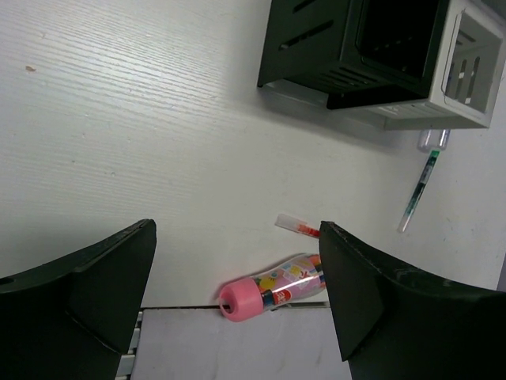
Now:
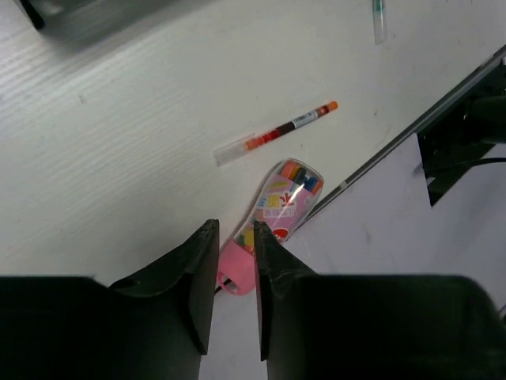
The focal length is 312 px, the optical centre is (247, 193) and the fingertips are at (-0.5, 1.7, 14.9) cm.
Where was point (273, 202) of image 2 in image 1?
[295, 271]
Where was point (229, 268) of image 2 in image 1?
[240, 293]
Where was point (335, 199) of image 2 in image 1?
[317, 309]
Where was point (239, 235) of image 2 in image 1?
[256, 277]
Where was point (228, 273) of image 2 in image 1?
[238, 296]
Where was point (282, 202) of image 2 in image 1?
[301, 275]
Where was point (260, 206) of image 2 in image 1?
[283, 268]
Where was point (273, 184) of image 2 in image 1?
[300, 260]
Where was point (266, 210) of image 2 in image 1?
[287, 273]
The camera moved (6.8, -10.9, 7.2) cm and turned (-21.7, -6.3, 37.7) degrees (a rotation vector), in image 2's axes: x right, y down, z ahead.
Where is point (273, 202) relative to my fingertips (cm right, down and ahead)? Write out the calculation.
Match in image 1: (295, 271)
Lens distortion: small
Corrected for the turn = (295, 271) rotated by (21.7, 6.3, -37.7) degrees = (329, 102)
Disparity in y = 102 - 202 = -100 px
Pixels from centre = 102 - 193 = -91 px
Depth = (focal length · move down - pixels from centre · move ahead) / disparity = (312 · (-10.9) - (-91) · 7.2) / (-100) = (-3400.8 - (-655.2)) / (-100) = -2745.6 / (-100) = 27.5 cm
Right of the camera = (x - centre x) · depth / focal length = (273 - 247) · 27.5 / 312 = 2.3 cm
Down from the camera = (y - centre y) · depth / focal length = (202 - 193) · 27.5 / 312 = 0.8 cm
From the fingertips = (right, down, depth) - fingertips = (2.3, 0.8, 27.5) - (-0.5, 1.7, 14.9) = (2.8, -0.9, 12.6) cm
If I closed now, would that point be between the fingertips? no
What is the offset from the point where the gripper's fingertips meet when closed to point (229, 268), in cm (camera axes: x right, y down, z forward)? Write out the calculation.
Match in image 1: (240, 293)
Lens distortion: small
Corrected for the turn = (240, 293) rotated by (21.7, 6.3, -37.7) degrees = (296, 153)
Disparity in y = 153 - 268 = -115 px
Pixels from centre = 153 - 193 = -40 px
Depth = (focal length · move down - pixels from centre · move ahead) / disparity = (312 · (-10.9) - (-40) · 7.2) / (-115) = (-3400.8 - (-288)) / (-115) = -3112.8 / (-115) = 27.1 cm
Right of the camera = (x - centre x) · depth / focal length = (229 - 247) · 27.1 / 312 = -1.6 cm
Down from the camera = (y - centre y) · depth / focal length = (268 - 193) · 27.1 / 312 = 6.5 cm
From the fingertips = (right, down, depth) - fingertips = (-1.6, 6.5, 27.1) - (-0.5, 1.7, 14.9) = (-1.1, 4.8, 12.2) cm
If I closed now, would that point be between the fingertips? no
